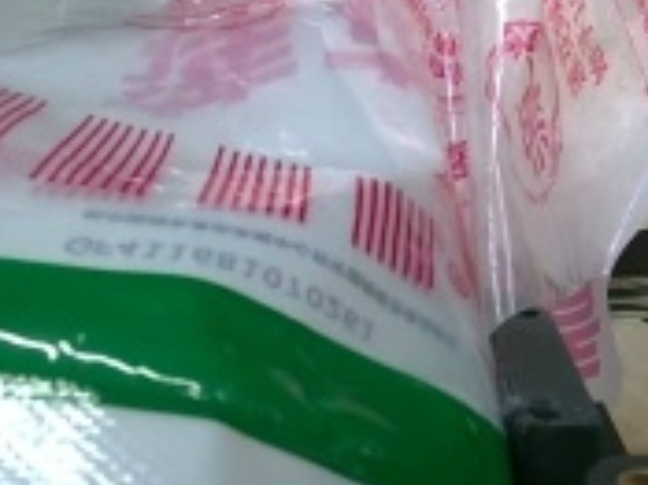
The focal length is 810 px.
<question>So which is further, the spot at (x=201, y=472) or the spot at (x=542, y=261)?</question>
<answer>spot at (x=542, y=261)</answer>
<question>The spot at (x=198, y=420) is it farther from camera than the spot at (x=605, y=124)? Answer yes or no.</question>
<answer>No.</answer>
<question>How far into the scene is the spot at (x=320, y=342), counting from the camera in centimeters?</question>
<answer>6.3</answer>
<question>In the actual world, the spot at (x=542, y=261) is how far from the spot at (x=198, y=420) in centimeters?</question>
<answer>6.1</answer>
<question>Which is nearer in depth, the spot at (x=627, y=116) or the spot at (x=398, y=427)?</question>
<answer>spot at (x=398, y=427)</answer>
